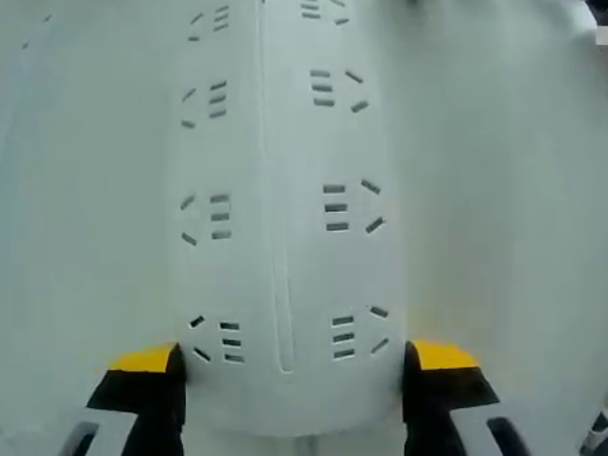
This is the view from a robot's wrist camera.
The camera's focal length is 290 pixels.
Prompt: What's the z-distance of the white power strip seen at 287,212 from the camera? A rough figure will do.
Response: ~9 cm.

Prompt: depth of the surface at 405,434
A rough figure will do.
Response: ~12 cm.

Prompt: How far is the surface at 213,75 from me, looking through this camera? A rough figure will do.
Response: ~9 cm.

